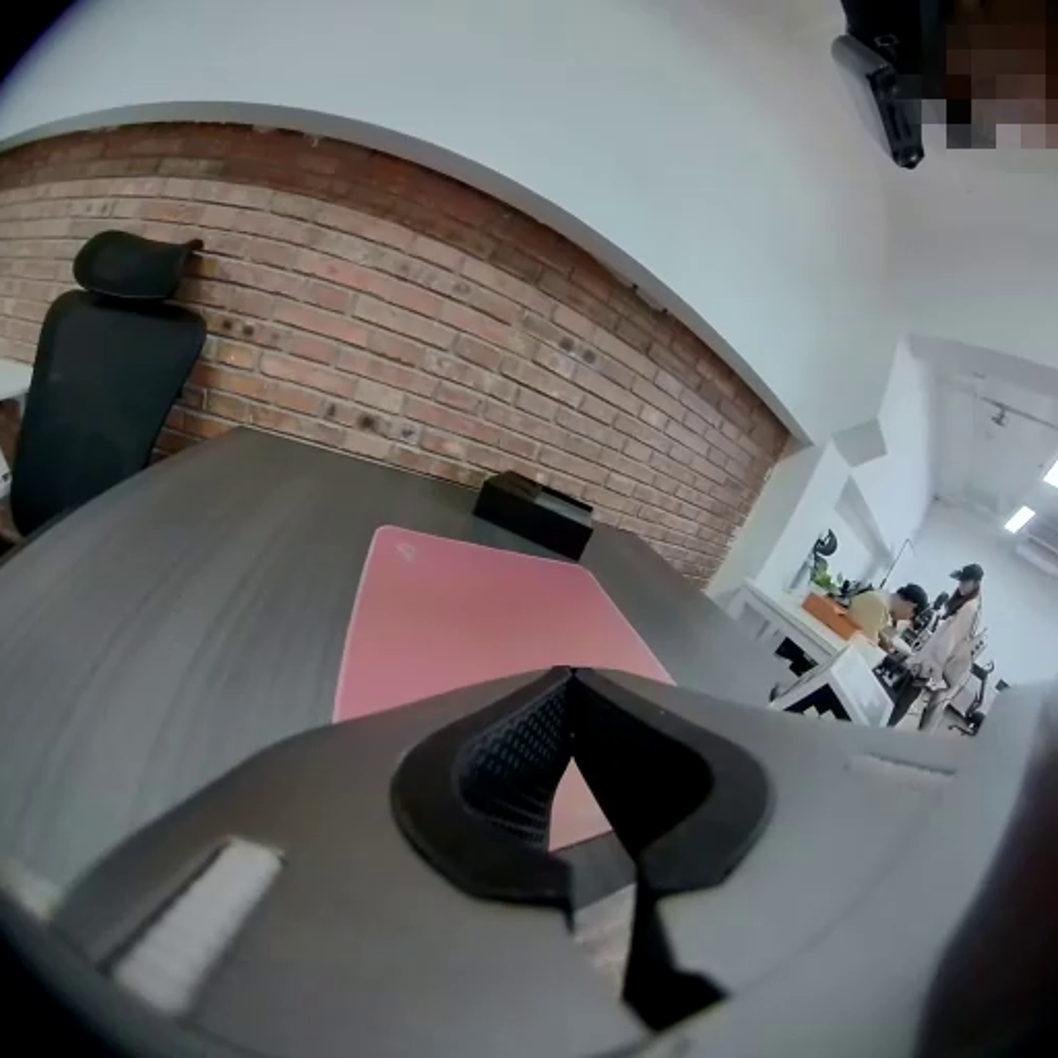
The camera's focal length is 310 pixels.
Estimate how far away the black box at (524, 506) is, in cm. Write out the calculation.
Real size ≈ 24.8 cm
Edges: (482, 487), (590, 537)
Size in pixels = sqrt((590 - 482)^2 + (537 - 487)^2) = 119 px
Distance = focal length * real size / size in pixels = 310 * 24.8 / 119 = 64.6 cm
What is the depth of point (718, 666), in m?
0.481
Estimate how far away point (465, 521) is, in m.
0.598
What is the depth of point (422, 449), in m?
0.707
